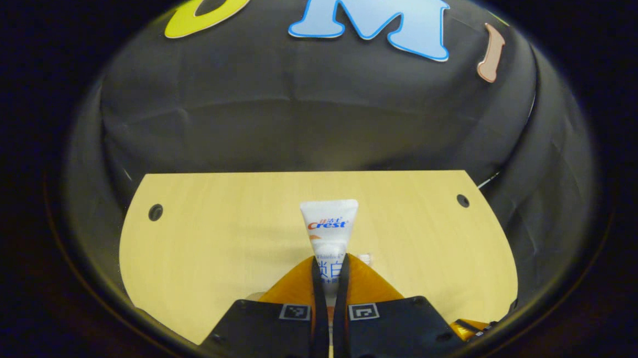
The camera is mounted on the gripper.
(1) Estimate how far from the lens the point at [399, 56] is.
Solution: 11.6 inches
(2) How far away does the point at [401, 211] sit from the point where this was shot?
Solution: 15.6 inches
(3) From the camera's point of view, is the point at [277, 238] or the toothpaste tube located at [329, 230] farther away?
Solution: the point at [277, 238]
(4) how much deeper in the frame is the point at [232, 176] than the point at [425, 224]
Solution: 3.4 inches
